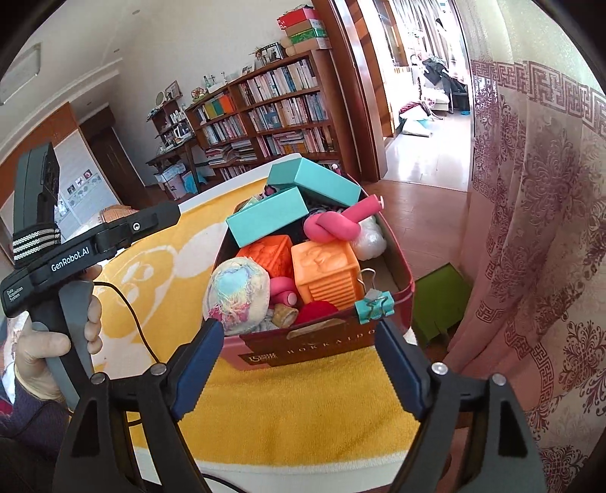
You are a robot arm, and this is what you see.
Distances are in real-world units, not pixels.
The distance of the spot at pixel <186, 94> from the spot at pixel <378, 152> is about 2.21 meters.
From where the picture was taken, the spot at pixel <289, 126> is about 1.56 meters away.
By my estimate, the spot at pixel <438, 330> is 0.73 meters from the camera.
